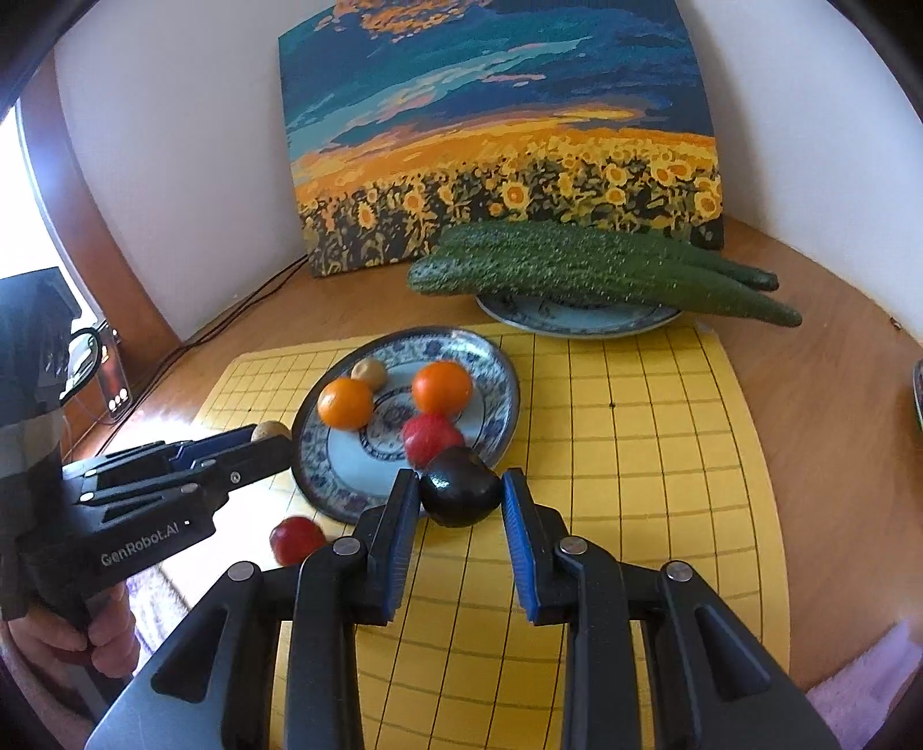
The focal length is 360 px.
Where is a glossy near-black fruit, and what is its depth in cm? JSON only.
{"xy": [460, 490], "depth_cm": 11.1}
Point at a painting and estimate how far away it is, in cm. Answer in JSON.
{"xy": [427, 115], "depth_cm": 29.6}
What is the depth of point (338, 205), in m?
0.37
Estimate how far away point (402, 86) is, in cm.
28.2
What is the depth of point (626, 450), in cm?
17.1
